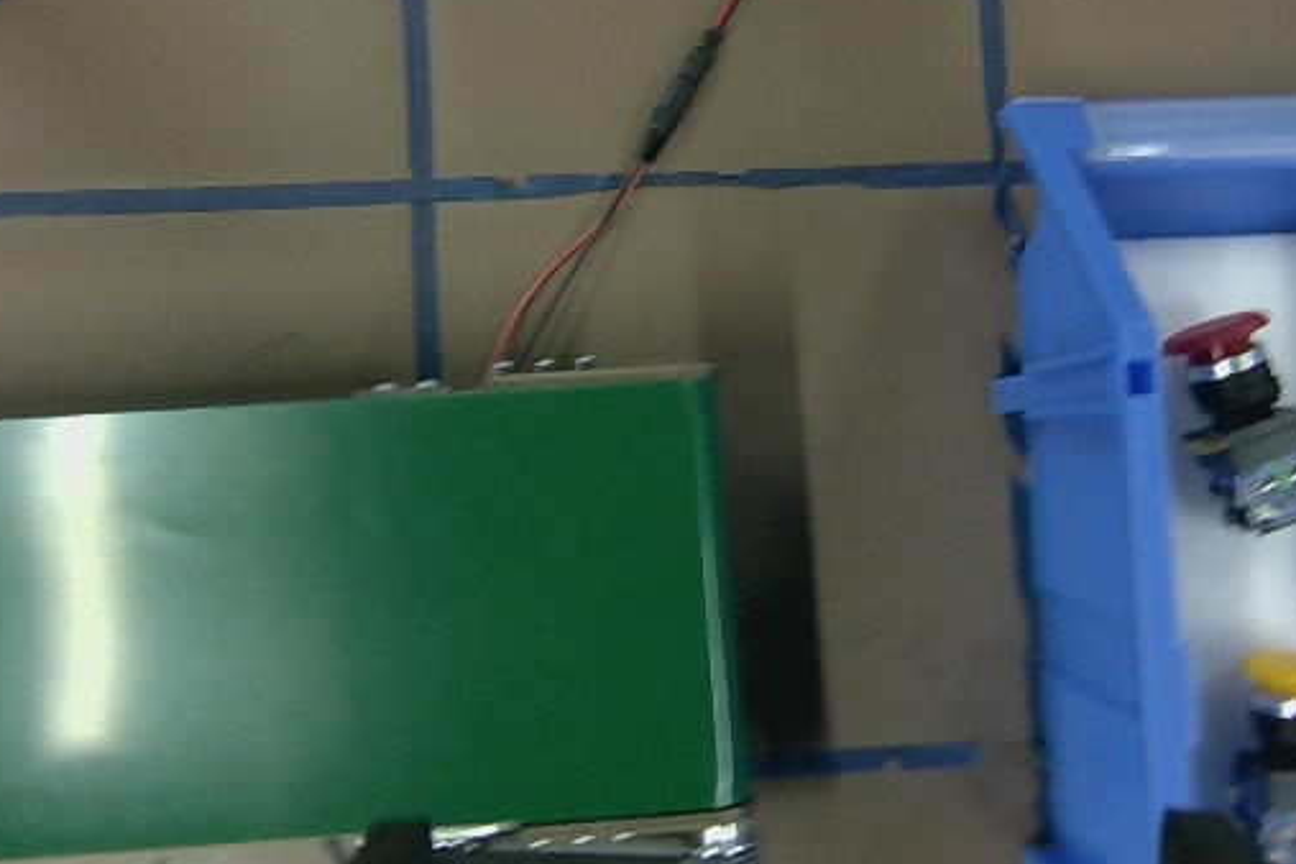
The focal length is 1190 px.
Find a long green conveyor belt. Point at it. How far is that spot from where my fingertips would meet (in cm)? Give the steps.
Where the fingertips would meet: pixel (790, 842), depth ≈ 16.0 cm
Long green conveyor belt: pixel (290, 622), depth ≈ 40.4 cm
Forward = object depth − fingertip depth = 40.4 − 16.0 = 24.4 cm
Right of the fingertips ≈ -15.2 cm
Down from the fingertips ≈ 1.3 cm
Straight-line distance = √(forward² + right² + down²) = √(24.4² + (-15.2)² + 1.3²) = 28.8 cm
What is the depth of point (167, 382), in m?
0.47
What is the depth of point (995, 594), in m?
0.48
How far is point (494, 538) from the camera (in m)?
0.41
